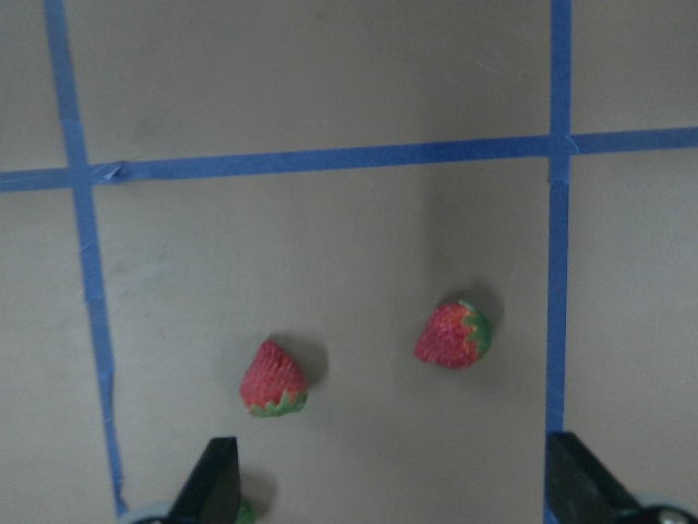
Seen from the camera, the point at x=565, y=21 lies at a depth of 23 centimeters.
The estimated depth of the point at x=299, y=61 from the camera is 24 centimeters.
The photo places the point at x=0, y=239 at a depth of 25 centimeters.
